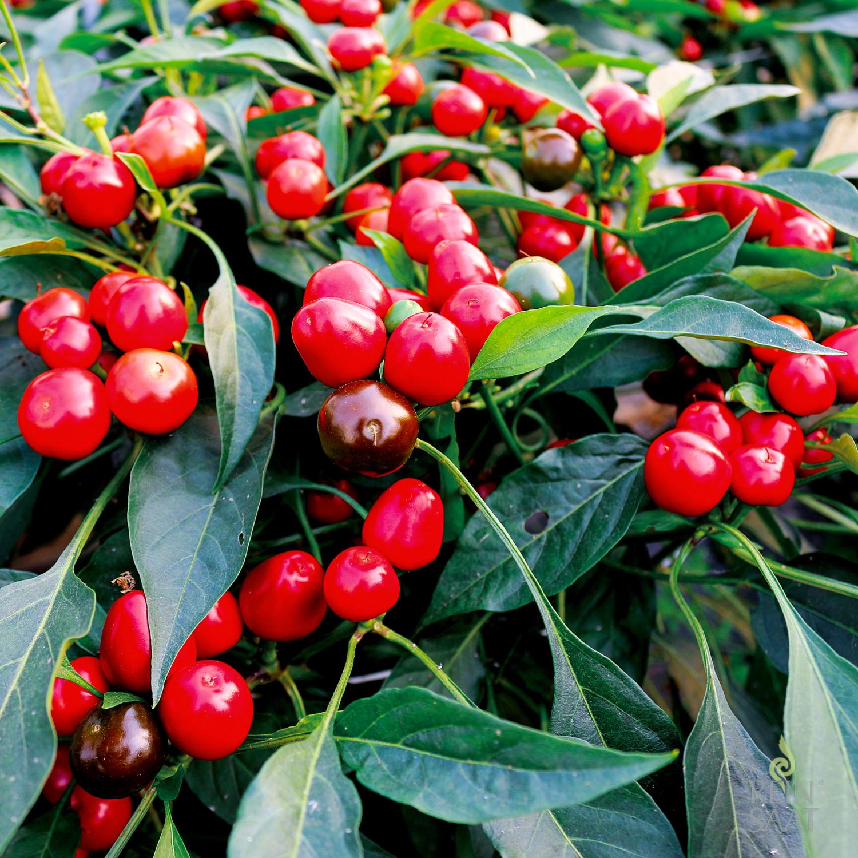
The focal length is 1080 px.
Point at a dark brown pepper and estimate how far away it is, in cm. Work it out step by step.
Pixel: (118, 750)
Endpoints: (79, 783), (155, 717)
Size in pixels = sqrt((155 - 79)^2 + (783 - 717)^2) = 101 px
True size: about 2.1 cm
Distance = focal length * true size / size in pixels = 1080 * 2.1 / 101 = 22.5 cm
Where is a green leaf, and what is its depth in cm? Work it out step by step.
Pixel: (472, 760)
Endpoints: (286, 746), (664, 763)
Size in pixels = sqrt((664 - 286)^2 + (763 - 746)^2) = 378 px
True size: about 7.3 cm
Distance = focal length * true size / size in pixels = 1080 * 7.3 / 378 = 20.9 cm
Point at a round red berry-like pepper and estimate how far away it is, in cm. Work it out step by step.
Pixel: (206, 710)
Endpoints: (200, 662), (213, 758)
Size in pixels = sqrt((213 - 200)^2 + (758 - 662)^2) = 97 px
True size: about 2.1 cm
Distance = focal length * true size / size in pixels = 1080 * 2.1 / 97 = 23.4 cm
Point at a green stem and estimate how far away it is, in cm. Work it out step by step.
Pixel: (424, 659)
Endpoints: (375, 620), (475, 706)
Size in pixels = sqrt((475 - 375)^2 + (706 - 620)^2) = 132 px
True size: about 3.0 cm
Distance = focal length * true size / size in pixels = 1080 * 3.0 / 132 = 24.5 cm
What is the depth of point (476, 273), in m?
0.253
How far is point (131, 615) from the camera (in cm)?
23.8
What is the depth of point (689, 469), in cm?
25.5
